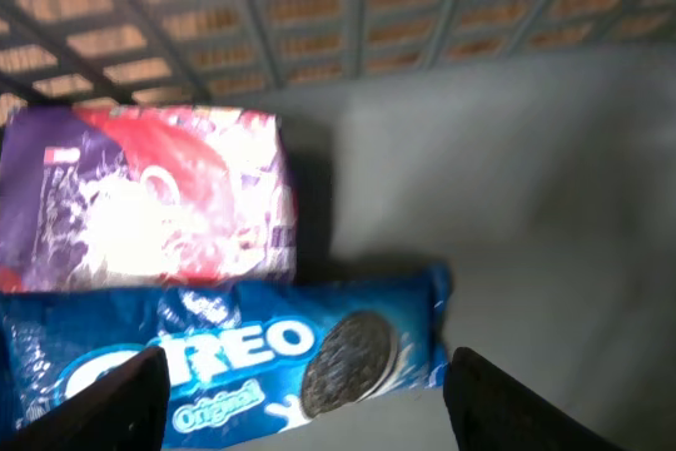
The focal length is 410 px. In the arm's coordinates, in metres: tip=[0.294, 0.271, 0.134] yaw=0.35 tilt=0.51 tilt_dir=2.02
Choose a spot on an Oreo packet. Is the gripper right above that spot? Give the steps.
Oreo packet: pixel (283, 351)
Where the gripper would land: (310, 323)
Error right in the image ≈ -0.009 m
Error up in the image ≈ -0.010 m
Image right, in the arm's axes = (cos(yaw), sin(yaw)) = (cos(0.35), sin(0.35)) = (0.939, 0.343)
Image up, in the arm's axes = (-sin(yaw), cos(yaw)) = (-0.343, 0.939)
Move = error right × image right + error up × image up = -0.009 × (0.939, 0.343) + (-0.010) × (-0.343, 0.939) = (-0.005, -0.012) m
Target = tip + move = (0.294, 0.271) + (-0.005, -0.012) = (0.289, 0.259) m
Length of the move = √((-0.005)² + (-0.012)²) = 0.013 m
Lined up (within 0.02 m)? 0.013 < 0.02, so yes
